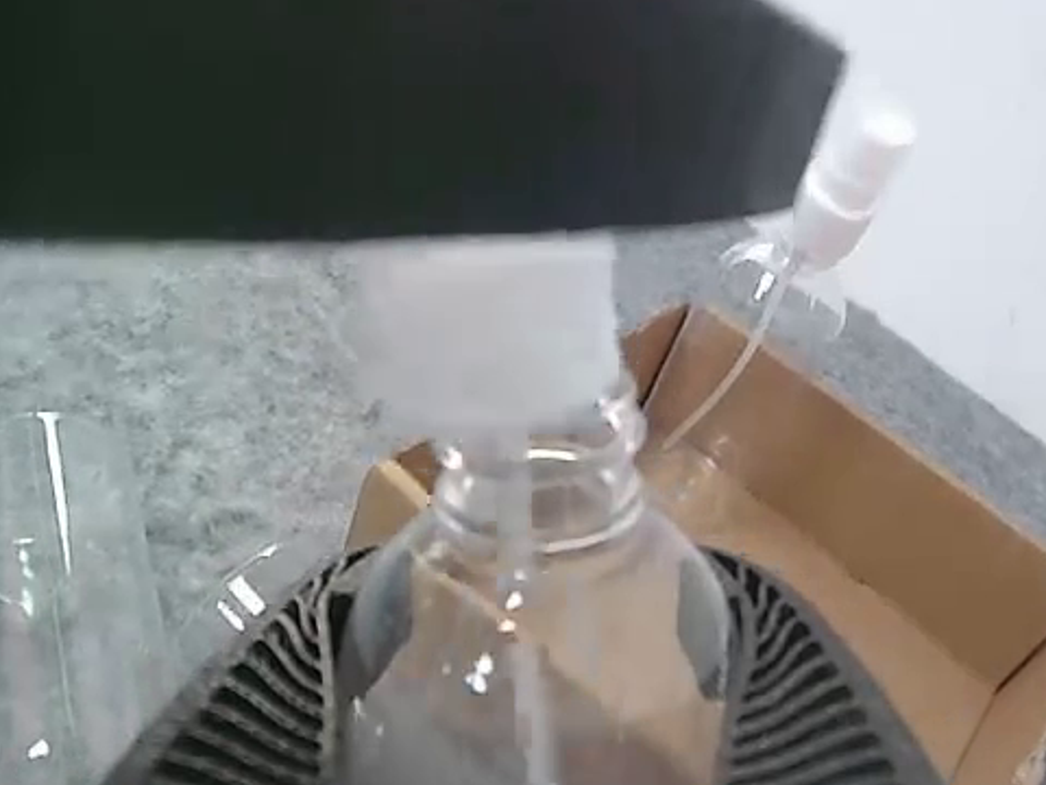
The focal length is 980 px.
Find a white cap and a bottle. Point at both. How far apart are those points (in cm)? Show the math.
White cap: at (482, 332), depth ≈ 8.3 cm
Bottle: at (534, 653), depth ≈ 9.8 cm
Difference in the image plane ≈ 3.2 cm
Depth difference = 9.8 - 8.3 = 1.5 cm
Distance = sqrt(difference in the image plane^2 + depth difference^2) = sqrt(3.2^2 + 1.5^2) = 3.5 cm
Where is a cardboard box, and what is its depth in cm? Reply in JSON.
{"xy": [975, 626], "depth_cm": 32.2}
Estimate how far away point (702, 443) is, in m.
0.349
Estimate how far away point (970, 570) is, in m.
0.321
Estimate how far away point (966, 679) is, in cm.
32.2
